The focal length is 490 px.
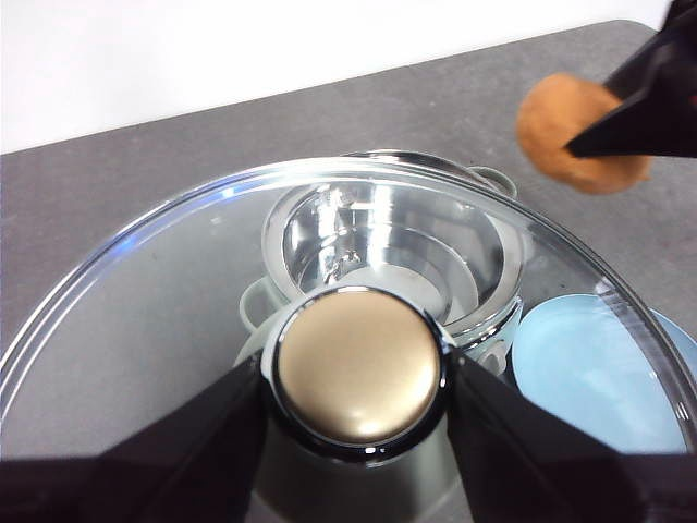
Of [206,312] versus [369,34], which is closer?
[206,312]

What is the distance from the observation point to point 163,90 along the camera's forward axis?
77.6 centimetres

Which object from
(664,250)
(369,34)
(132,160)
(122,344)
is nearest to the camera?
(122,344)

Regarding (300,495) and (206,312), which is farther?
(206,312)

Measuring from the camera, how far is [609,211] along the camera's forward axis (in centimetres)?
66.3

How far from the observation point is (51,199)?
26.66 inches

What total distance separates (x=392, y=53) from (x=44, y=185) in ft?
1.989

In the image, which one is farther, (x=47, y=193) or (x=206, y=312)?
(x=47, y=193)

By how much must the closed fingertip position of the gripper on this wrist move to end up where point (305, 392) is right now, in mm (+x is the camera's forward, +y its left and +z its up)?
(-29, 11, -1)

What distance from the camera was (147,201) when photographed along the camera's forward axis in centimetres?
67.6

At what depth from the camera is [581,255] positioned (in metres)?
0.187

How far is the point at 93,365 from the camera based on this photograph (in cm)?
50.7

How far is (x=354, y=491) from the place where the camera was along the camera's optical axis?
0.113 meters

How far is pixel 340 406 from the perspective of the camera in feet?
0.336

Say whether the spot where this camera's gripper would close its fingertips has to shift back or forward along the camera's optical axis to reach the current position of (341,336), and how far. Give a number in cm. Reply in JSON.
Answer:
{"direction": "back", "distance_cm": 2.1}

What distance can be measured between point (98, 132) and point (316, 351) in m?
0.808

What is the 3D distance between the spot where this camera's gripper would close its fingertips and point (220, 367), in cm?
40.3

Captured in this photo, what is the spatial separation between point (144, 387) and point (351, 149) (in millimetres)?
438

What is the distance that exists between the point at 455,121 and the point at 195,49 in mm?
416

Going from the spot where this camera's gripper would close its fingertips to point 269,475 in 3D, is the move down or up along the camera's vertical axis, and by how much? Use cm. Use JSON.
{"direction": "down", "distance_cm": 2.3}

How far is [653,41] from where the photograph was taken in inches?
8.73

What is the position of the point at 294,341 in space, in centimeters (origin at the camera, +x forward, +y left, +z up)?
(11.1, 1.4, -1.8)

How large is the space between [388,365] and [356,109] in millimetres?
760

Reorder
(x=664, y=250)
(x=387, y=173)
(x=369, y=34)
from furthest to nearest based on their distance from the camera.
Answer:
1. (x=369, y=34)
2. (x=664, y=250)
3. (x=387, y=173)

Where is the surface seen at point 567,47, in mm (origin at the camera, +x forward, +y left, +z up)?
(961, -408, 415)

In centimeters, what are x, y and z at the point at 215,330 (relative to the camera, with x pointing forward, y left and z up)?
(52.6, 15.0, -7.3)

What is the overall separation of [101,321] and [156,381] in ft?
0.342
